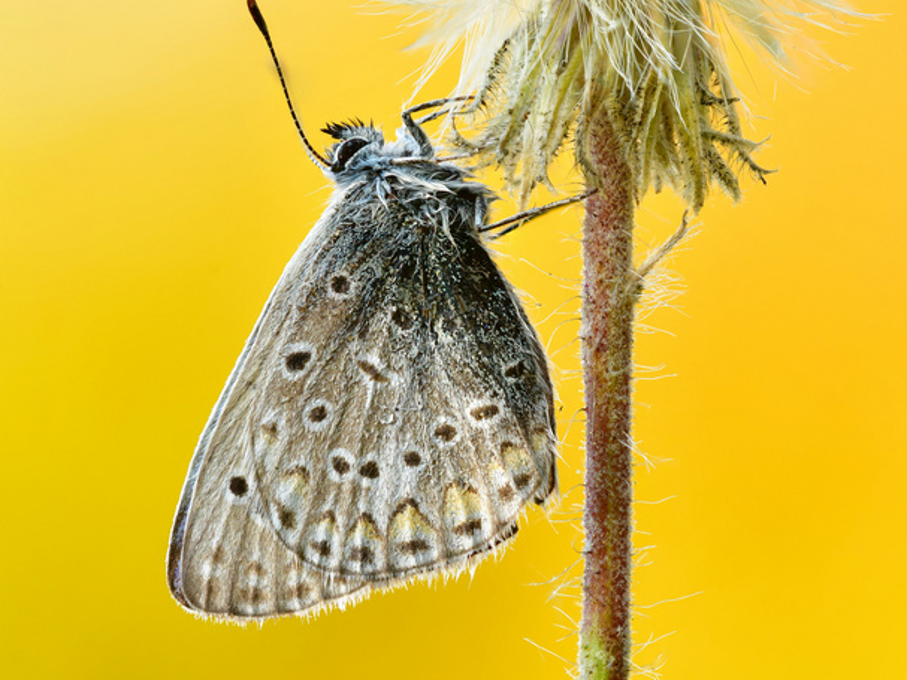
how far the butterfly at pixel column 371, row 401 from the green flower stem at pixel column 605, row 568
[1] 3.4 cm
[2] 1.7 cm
[2]

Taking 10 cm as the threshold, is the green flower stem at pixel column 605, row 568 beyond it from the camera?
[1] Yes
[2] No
[2]

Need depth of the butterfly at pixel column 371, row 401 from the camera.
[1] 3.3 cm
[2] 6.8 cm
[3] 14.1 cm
[2]

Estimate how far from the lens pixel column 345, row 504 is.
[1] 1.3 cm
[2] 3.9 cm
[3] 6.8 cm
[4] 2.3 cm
[3]

